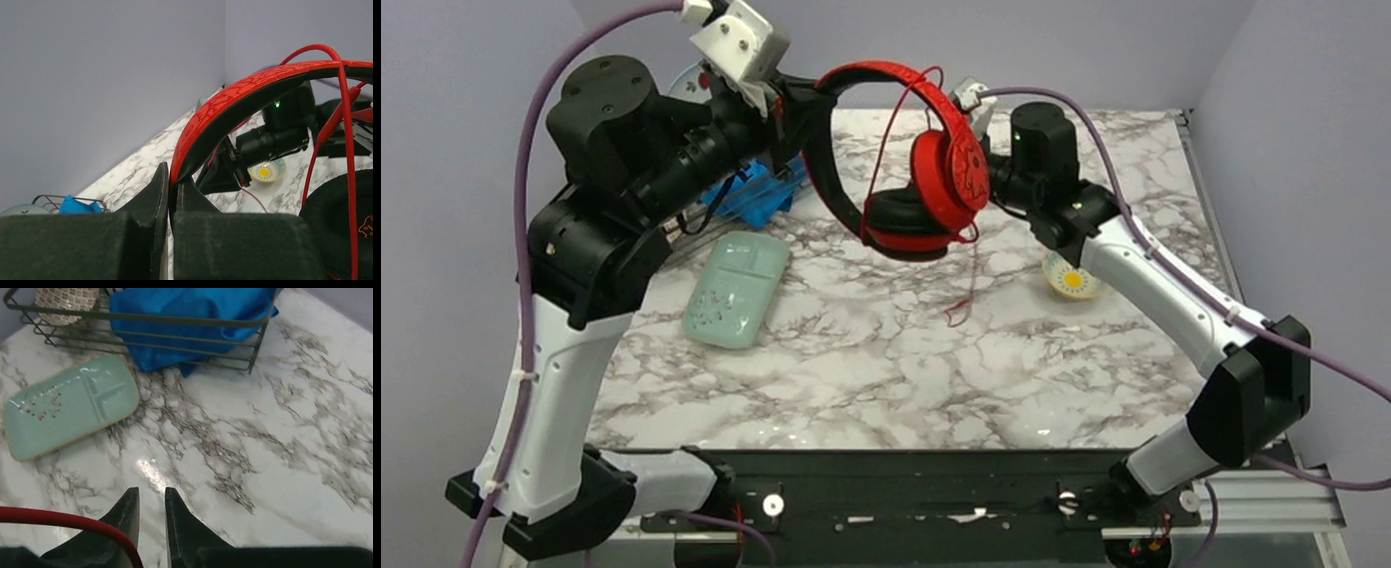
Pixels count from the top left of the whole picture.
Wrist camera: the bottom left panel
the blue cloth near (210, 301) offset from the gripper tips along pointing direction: 31.8 cm
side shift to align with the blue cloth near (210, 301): Right: 6.6 cm
